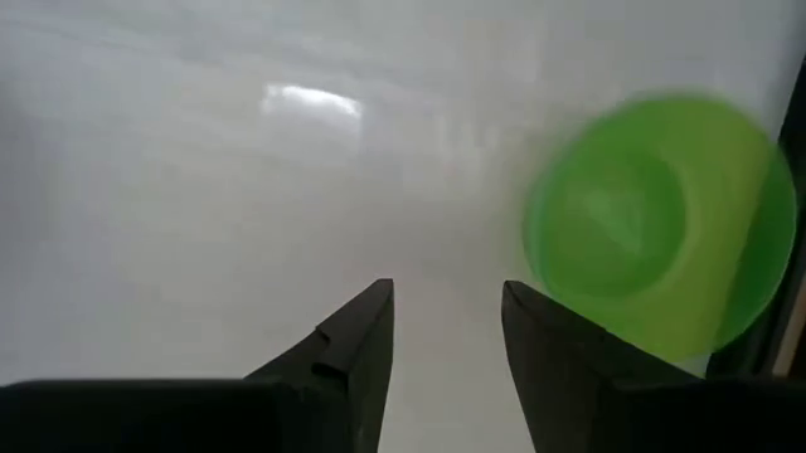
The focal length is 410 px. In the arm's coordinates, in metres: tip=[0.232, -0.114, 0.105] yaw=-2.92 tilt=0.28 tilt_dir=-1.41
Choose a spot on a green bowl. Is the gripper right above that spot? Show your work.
Green bowl: pixel (655, 227)
Spot straight below the gripper: (419, 245)
Gap right in the image ≈ 0.133 m
Gap up in the image ≈ 0.010 m
Image right, in the arm's axes = (cos(yaw), sin(yaw)) = (cos(-2.92), sin(-2.92)) = (-0.976, -0.220)
Image up, in the arm's axes = (-sin(yaw), cos(yaw)) = (0.220, -0.976)
Move = gap right × image right + gap up × image up = 0.133 × (-0.976, -0.220) + 0.010 × (0.220, -0.976) = (-0.128, -0.039) m
Goal = tip + move = (0.232, -0.114) + (-0.128, -0.039) = (0.104, -0.153) m
Distance to move = √((-0.128)² + (-0.039)²) = 0.134 m
Lined up (within 0.02 m)? 0.134 ≥ 0.02, so no
